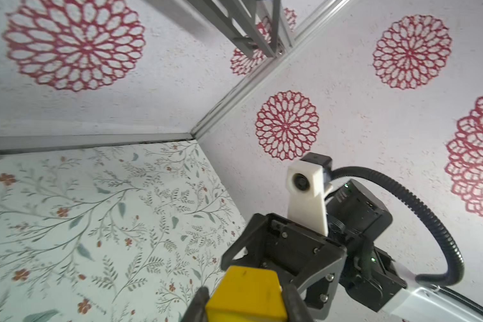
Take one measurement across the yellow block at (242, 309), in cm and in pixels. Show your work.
Real span ≈ 2.8 cm
Opposite edges: (206, 304), (287, 317)
Span in pixels = sqrt((287 - 206)^2 + (317 - 304)^2) = 82 px
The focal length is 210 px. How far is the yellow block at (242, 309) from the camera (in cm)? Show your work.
Distance from the camera = focal length * real span / span in pixels = 210 * 2.8 / 82 = 7.2 cm
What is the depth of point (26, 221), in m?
0.289
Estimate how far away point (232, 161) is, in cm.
79.2
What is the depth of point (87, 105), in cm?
40.1
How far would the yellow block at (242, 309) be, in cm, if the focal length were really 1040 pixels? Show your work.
Distance from the camera = focal length * real span / span in pixels = 1040 * 2.8 / 82 = 35.5 cm
